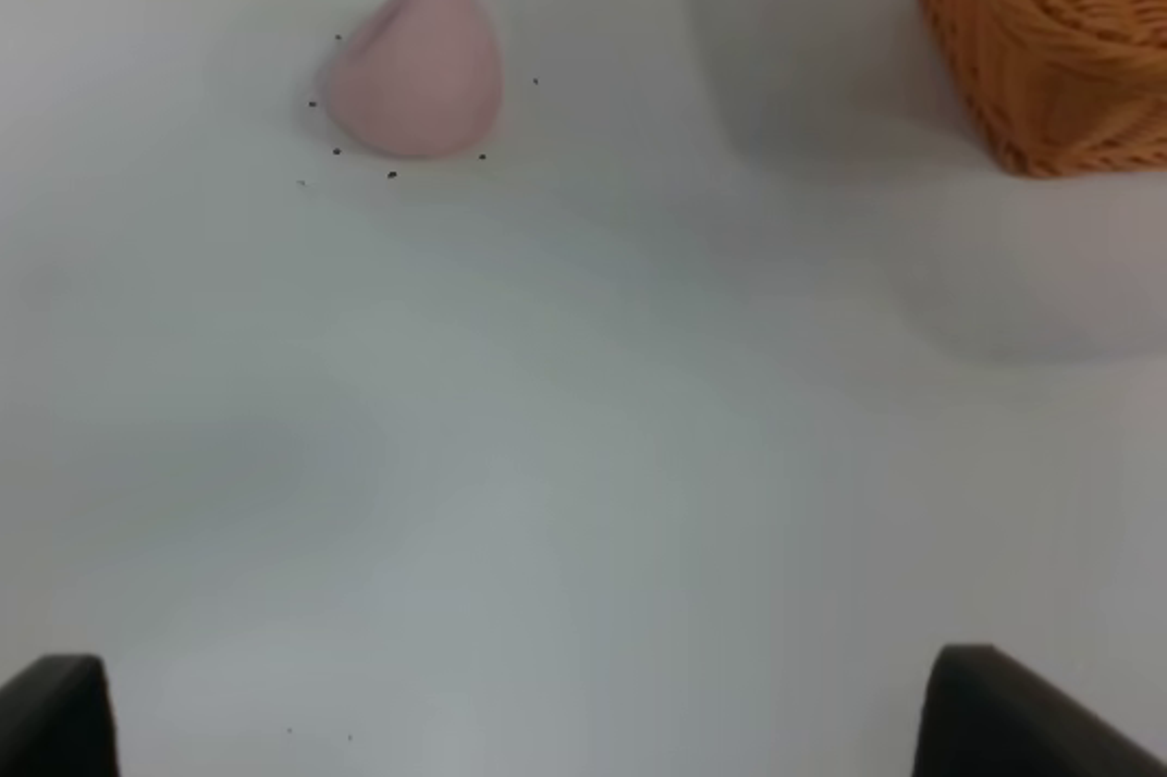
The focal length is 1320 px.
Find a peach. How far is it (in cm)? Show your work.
Pixel: (419, 64)
Opposite edges: (358, 143), (489, 21)
Size in pixels = √((489 − 358)² + (143 − 21)²) = 179 px
Actual size ≈ 6.5 cm
Distance from the camera = focal length × actual size / size in pixels = 1320 × 6.5 / 179 = 47.9 cm
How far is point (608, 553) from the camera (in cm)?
39.5
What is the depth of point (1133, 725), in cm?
36.8
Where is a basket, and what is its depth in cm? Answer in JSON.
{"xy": [1057, 27], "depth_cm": 38.6}
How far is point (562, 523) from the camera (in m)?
0.400
